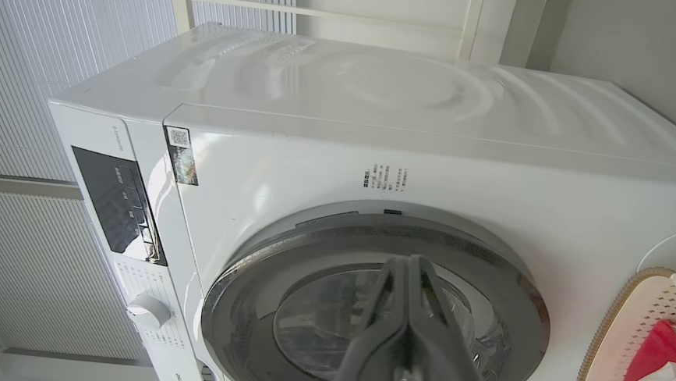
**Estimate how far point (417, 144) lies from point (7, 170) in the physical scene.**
about 159.5 cm

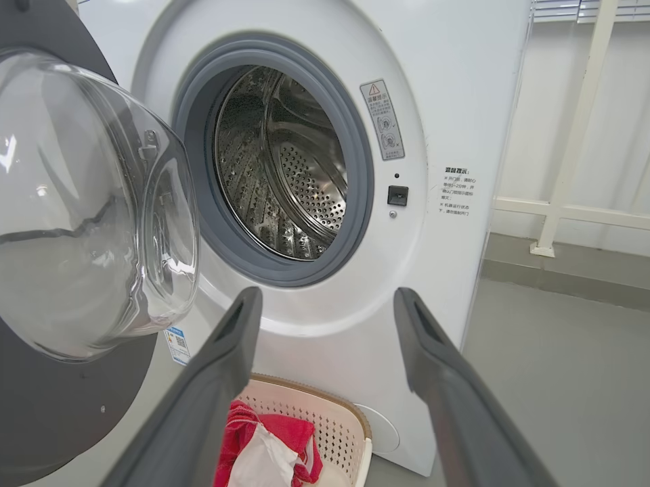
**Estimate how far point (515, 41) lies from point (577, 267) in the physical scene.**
about 100.9 cm

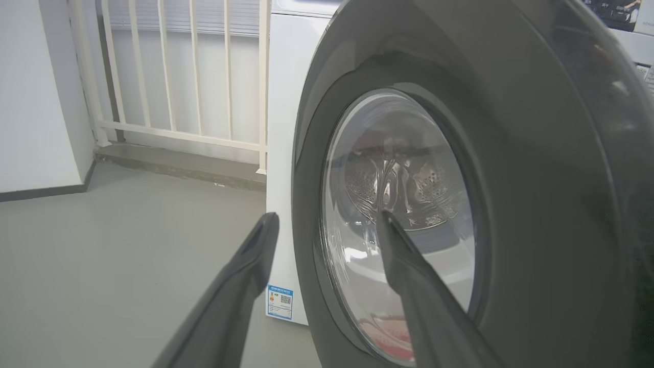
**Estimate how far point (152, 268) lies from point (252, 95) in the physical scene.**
about 81.3 cm

